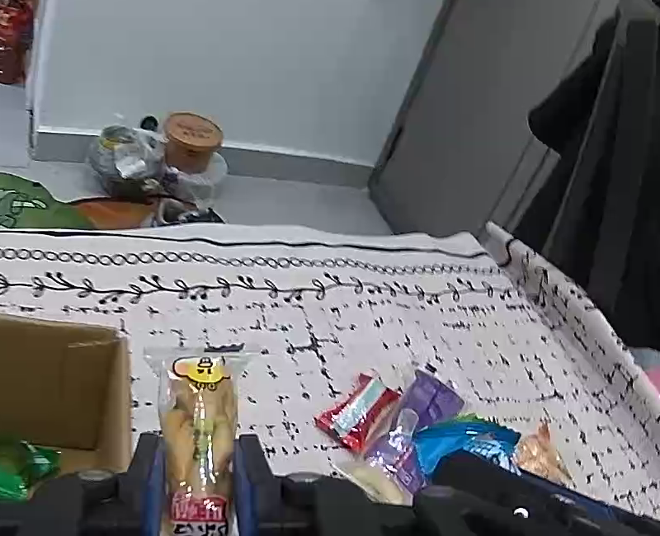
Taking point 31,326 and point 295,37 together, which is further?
point 295,37

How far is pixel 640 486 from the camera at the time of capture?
1.475 ft

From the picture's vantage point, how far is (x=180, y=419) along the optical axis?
0.136 m

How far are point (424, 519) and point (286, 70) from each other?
1451 millimetres

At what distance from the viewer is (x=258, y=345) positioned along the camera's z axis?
44.2cm

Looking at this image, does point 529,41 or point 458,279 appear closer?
point 458,279

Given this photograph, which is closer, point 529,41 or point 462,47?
point 529,41

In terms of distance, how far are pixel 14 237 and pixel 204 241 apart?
0.158m

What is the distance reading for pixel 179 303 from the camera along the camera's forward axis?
447 mm

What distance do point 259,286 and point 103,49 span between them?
1.015 m

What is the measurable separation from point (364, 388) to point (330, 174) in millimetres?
1290

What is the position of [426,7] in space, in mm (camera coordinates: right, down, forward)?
(268, -653, 1446)

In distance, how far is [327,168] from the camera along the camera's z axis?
5.398 feet

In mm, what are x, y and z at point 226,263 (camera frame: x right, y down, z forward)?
(-84, -4, 494)

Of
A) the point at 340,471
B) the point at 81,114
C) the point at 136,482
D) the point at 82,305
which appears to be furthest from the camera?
the point at 81,114

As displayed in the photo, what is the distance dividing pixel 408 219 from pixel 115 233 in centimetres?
117.5

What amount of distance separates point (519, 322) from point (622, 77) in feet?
0.913

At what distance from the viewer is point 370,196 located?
5.665ft

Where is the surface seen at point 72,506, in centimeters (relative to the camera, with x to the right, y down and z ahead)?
(-3.8, 3.6, 8.2)

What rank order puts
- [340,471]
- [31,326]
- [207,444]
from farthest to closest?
[340,471] > [31,326] > [207,444]

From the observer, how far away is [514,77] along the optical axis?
1266mm

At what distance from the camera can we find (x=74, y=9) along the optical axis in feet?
3.823

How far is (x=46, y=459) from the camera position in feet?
0.951
